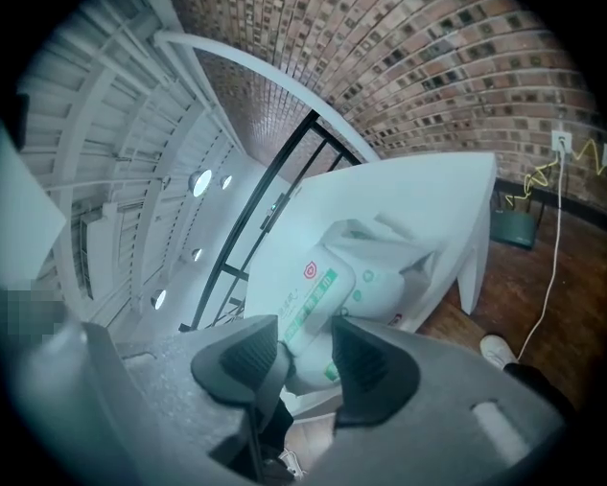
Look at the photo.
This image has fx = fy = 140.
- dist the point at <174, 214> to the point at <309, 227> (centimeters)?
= 501.7
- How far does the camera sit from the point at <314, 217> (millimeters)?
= 401
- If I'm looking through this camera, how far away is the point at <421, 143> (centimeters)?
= 65.4
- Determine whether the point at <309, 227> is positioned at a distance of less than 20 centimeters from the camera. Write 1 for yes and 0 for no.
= 0
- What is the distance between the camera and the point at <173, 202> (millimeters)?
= 3096
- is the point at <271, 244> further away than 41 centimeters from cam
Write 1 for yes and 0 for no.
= 1
